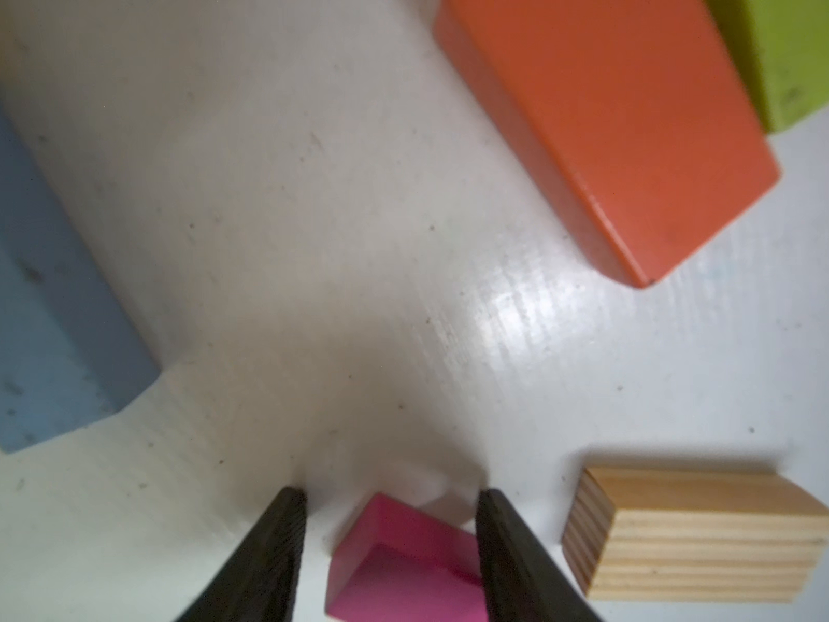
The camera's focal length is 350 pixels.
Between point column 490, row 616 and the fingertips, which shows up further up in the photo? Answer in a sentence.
In the photo, the fingertips appear further up.
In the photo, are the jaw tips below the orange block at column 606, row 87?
Yes.
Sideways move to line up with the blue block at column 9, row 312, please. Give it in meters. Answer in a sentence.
The horizontal offset in the image from the tool tip to the blue block at column 9, row 312 is 0.068 m to the left.
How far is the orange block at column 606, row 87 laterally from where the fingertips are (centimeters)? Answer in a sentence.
With respect to the gripper tips, the lateral displacement of the orange block at column 606, row 87 is 3.3 cm to the right.
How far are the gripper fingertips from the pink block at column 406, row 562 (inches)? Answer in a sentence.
The pink block at column 406, row 562 sits 0.5 in from the gripper's fingertips.
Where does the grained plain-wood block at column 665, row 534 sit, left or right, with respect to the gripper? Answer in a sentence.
From the hand's current position, the grained plain-wood block at column 665, row 534 is to the right.
